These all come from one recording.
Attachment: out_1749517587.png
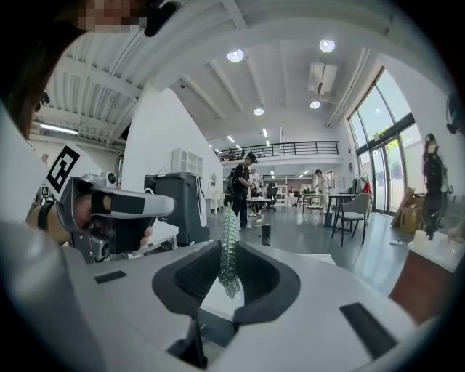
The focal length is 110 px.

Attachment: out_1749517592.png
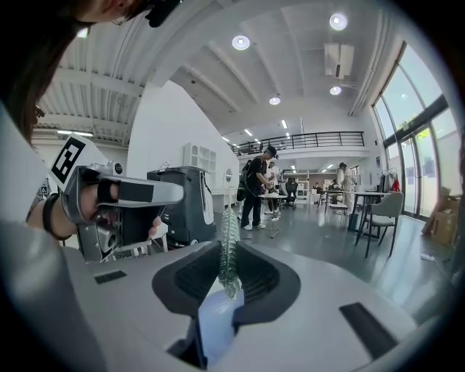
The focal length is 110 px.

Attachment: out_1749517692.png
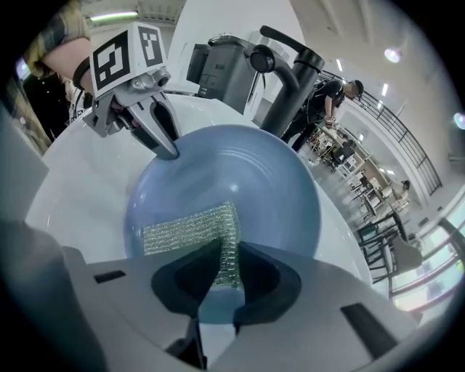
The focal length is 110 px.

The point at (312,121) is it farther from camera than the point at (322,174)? Nope.
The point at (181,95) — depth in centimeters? 30 cm.
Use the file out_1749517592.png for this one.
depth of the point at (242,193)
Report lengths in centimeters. 211 cm.
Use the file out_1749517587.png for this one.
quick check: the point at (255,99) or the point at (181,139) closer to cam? The point at (181,139).
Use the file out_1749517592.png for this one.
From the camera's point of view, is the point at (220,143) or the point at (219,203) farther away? The point at (220,143).
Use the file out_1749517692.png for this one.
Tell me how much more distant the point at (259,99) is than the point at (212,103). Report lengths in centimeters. 78 cm.
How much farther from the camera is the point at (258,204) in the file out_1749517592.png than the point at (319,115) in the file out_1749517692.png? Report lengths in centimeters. 96 cm.
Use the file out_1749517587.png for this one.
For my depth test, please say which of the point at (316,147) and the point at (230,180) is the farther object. The point at (316,147).
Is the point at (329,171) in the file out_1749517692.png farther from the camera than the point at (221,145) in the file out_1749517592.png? Nope.
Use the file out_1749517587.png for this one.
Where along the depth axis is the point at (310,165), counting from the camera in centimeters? 507 cm.
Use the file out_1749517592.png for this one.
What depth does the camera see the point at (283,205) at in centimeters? 414 cm.
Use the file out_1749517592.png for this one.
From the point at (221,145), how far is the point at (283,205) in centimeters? 337 cm.
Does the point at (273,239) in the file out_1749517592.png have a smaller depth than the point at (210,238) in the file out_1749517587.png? Yep.
